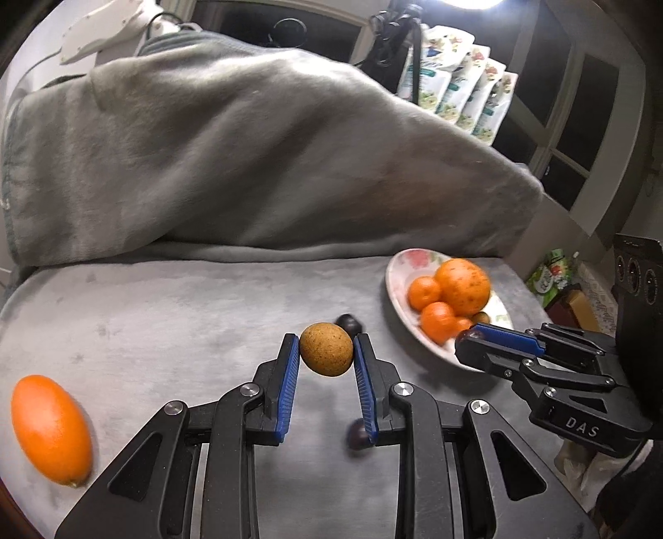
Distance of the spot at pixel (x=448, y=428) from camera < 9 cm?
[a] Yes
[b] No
[a] Yes
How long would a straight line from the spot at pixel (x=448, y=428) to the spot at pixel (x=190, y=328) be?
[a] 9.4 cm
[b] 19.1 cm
[b] 19.1 cm
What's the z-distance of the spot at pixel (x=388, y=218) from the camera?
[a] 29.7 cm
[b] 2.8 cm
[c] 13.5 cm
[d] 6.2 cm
[a] 29.7 cm
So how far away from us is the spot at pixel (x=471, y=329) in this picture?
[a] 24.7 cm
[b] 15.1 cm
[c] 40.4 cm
[b] 15.1 cm
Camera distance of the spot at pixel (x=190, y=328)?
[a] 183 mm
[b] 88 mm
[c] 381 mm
[a] 183 mm
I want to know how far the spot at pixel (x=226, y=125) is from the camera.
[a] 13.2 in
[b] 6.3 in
[b] 6.3 in
